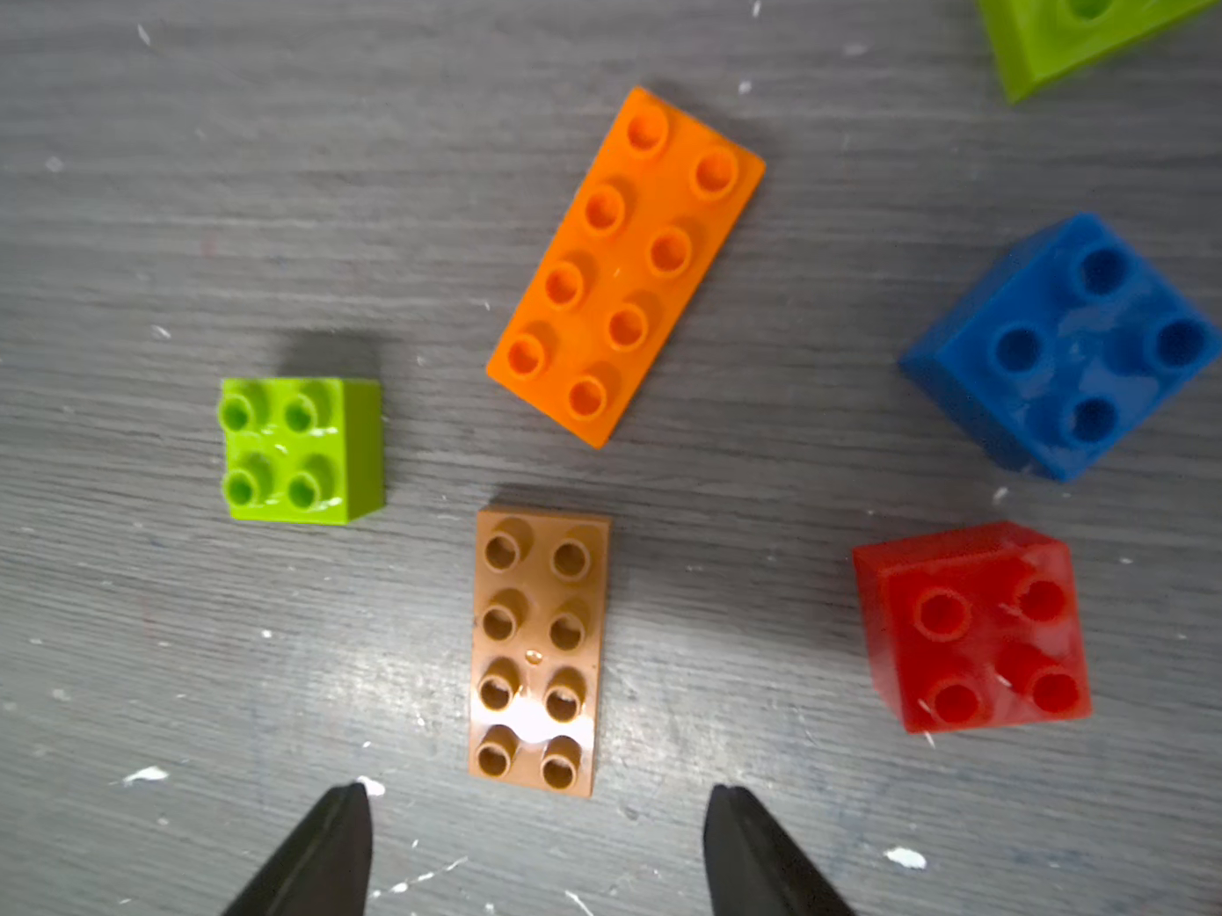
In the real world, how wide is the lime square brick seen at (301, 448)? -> 36mm
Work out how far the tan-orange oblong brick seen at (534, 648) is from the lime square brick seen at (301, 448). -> 70mm
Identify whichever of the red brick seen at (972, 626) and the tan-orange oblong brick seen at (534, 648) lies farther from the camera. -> the tan-orange oblong brick
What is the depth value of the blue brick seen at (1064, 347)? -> 101mm
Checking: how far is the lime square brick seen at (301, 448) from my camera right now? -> 138mm
